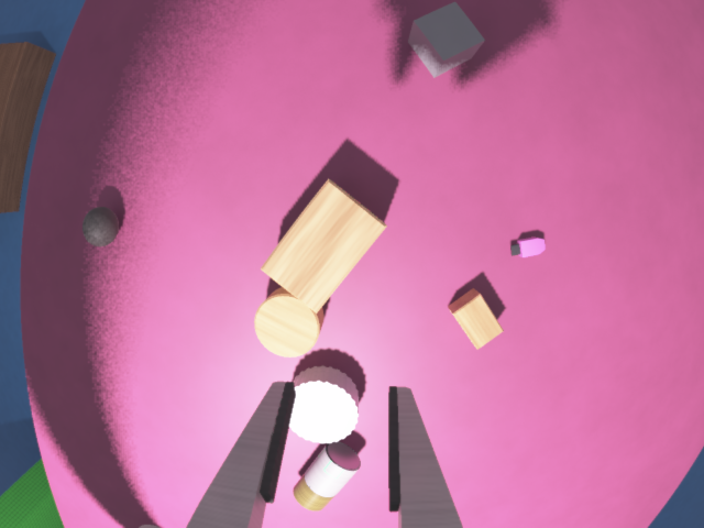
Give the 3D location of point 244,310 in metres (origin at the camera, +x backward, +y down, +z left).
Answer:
(-0.265, 0.035, 0.081)

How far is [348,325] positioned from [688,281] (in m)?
0.330

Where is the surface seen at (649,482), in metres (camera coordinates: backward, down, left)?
(-0.287, 0.279, -0.369)

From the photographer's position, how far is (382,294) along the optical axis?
0.259m

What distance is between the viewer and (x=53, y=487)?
326 mm

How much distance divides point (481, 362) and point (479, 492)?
0.483 ft

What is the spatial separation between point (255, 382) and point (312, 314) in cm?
9.0

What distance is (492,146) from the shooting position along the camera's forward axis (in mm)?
238

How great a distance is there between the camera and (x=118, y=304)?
27.0cm

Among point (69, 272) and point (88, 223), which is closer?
point (88, 223)

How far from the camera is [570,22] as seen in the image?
21.5cm

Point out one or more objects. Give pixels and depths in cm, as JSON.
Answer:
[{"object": "block", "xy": [322, 245], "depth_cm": 21.5}, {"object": "battery", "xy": [326, 475], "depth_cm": 25.2}, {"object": "cylinder", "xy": [287, 325], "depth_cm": 23.7}, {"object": "ball", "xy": [100, 227], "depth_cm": 23.1}, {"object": "cube", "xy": [444, 39], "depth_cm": 19.5}, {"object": "plug", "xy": [528, 246], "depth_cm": 24.0}]

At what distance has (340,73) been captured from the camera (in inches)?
9.20

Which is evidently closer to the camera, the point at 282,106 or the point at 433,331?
the point at 282,106

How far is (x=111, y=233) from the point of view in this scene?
24.0 centimetres

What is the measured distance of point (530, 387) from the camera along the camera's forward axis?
26.7 centimetres
